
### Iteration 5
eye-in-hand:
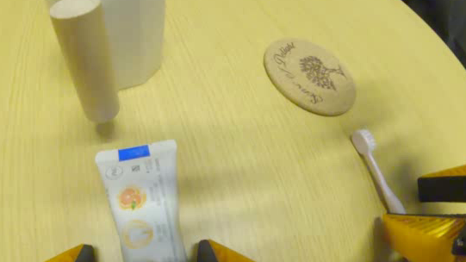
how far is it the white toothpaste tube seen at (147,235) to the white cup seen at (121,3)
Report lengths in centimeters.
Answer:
14.6 centimetres

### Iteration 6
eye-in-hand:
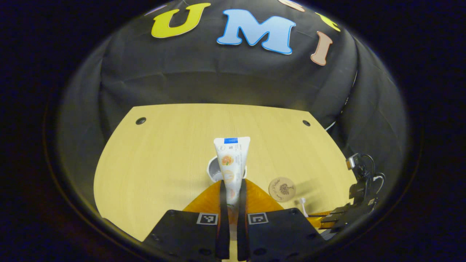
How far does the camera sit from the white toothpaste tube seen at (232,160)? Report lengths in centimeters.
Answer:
11.2 centimetres
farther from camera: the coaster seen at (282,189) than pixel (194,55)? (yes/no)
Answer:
no
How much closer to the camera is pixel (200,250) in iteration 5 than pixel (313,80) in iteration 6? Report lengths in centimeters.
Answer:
39.2 centimetres
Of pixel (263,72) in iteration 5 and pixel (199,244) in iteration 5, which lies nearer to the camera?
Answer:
pixel (199,244) in iteration 5

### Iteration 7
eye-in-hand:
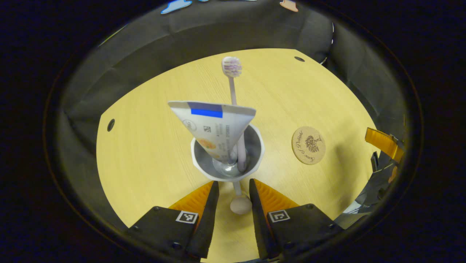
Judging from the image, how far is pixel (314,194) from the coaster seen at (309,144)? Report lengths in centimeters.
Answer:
12.5 centimetres
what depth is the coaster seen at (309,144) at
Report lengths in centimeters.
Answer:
21.1 centimetres
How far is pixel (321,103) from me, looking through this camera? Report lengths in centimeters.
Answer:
25.7 centimetres
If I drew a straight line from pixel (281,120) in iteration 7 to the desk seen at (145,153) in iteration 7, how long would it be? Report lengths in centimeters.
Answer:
31.7 centimetres
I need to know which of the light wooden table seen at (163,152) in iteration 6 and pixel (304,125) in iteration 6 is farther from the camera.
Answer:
pixel (304,125) in iteration 6
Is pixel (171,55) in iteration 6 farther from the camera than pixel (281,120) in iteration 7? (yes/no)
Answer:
yes
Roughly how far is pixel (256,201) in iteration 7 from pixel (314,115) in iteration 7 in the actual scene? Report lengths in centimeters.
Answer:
26.9 centimetres
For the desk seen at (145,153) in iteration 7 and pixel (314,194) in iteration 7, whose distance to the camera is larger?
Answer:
the desk seen at (145,153) in iteration 7
